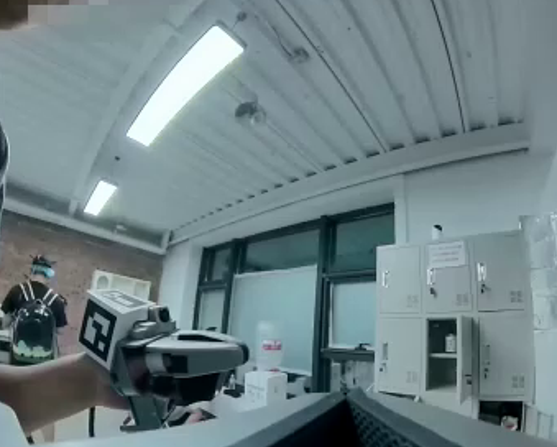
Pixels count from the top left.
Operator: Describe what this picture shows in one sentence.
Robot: A room with a corrugated ceiling, dark-framed windows and grey lockers, where an arm reaches in beside a handheld device with a black-and-white marker and a person wearing a backpack stands in the background.
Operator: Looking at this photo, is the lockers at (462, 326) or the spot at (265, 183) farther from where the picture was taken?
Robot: spot at (265, 183)
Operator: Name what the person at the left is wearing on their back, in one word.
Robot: Backpack
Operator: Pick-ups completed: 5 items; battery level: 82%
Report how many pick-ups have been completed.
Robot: 5 items
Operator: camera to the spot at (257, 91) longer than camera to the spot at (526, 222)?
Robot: Yes.
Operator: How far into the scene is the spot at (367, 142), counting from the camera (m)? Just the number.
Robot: 2.1
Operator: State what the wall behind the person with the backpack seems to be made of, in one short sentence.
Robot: It seems to be made of brick.
